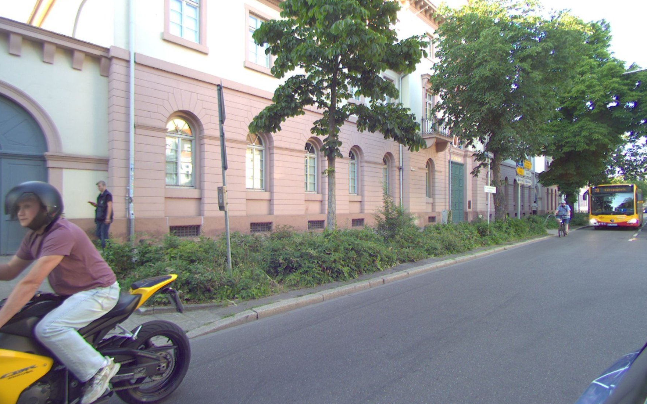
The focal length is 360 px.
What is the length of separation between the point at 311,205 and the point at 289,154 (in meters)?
2.54

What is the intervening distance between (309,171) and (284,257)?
9.66 meters

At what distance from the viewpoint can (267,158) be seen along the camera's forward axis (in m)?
14.5

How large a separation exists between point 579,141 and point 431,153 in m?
12.3

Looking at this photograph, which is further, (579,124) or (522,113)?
(579,124)

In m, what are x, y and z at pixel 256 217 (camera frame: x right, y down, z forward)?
(-2.50, 0.56, 13.62)

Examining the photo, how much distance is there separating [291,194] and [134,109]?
6.62 meters

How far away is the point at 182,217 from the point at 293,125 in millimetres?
6113

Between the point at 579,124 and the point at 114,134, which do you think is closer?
the point at 114,134

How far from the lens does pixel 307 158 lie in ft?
54.0

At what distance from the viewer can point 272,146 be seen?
47.4 feet

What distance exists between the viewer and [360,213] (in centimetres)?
1838

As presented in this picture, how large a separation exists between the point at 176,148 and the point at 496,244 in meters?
11.7

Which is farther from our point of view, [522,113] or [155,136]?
[522,113]

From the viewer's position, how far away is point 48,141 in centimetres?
928

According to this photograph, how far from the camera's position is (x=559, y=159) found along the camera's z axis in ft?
101

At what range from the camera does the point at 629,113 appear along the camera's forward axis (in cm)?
2566

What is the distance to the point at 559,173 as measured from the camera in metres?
30.4

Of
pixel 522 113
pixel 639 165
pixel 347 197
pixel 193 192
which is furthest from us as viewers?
pixel 639 165

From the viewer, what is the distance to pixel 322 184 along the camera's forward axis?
16816 mm

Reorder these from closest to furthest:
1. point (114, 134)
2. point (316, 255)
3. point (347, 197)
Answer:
point (316, 255), point (114, 134), point (347, 197)

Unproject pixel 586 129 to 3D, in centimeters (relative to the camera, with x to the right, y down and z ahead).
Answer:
(1847, -487, 2624)

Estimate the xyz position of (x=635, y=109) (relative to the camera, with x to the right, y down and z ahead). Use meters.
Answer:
(22.34, -6.38, 26.88)
